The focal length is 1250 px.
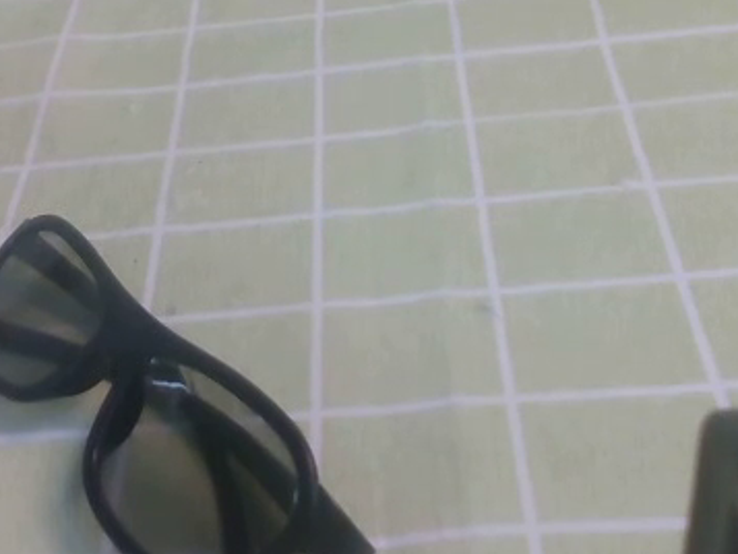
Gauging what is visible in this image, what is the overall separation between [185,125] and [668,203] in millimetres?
166

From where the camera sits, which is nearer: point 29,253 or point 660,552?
point 660,552

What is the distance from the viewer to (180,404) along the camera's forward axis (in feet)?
1.06

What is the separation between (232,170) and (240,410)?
115 millimetres

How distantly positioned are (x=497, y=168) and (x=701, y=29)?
10.1 centimetres

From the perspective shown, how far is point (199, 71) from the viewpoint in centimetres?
45.8

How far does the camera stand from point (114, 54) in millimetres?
475

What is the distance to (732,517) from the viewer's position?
0.353 ft

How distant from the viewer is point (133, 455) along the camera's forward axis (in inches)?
12.46

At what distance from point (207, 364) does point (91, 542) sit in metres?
0.06

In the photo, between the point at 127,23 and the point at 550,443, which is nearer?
the point at 550,443

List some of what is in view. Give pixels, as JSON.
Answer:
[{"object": "glasses", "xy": [143, 426]}]

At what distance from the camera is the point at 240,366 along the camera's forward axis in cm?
33.8

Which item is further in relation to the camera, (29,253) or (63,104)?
(63,104)

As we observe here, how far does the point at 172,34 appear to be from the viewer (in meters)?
0.48

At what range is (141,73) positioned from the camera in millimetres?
462

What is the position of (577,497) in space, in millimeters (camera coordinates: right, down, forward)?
(48, 51, 294)

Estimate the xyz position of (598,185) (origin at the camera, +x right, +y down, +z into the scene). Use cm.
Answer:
(6.9, -2.8, 38.1)
